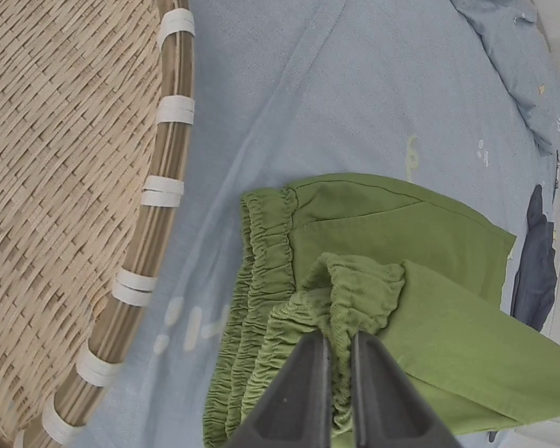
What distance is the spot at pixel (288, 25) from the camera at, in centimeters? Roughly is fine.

17 centimeters

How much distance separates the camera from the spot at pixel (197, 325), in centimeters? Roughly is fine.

16 centimeters

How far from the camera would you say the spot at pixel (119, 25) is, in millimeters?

102 millimeters

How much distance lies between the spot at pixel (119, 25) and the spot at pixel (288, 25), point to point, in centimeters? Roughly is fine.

12 centimeters

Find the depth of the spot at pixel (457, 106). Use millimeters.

294 millimeters

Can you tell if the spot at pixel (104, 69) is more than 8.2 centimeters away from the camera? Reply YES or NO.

YES

